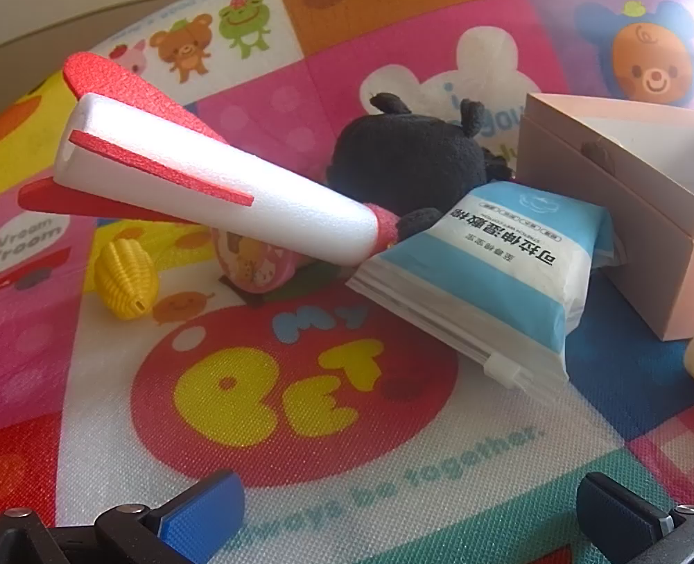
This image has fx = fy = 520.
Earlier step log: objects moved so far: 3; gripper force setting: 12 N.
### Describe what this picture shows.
A white foam rocket with red fins, a blue-and-white packet, a black plush toy, a small yellow ridged toy and a pink box sit on a colorful cartoon-print cloth, with gripper fingers at the bottom edge.

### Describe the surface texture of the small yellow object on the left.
It has a bumpy surface with raised ridges.

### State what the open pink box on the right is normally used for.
Holding or storing things

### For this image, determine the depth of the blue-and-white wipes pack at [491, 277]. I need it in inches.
7.2

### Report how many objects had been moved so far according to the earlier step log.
The log says 3 objects had been moved so far.

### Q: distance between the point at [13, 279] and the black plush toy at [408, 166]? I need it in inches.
10.5

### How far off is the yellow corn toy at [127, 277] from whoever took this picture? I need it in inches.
8.8

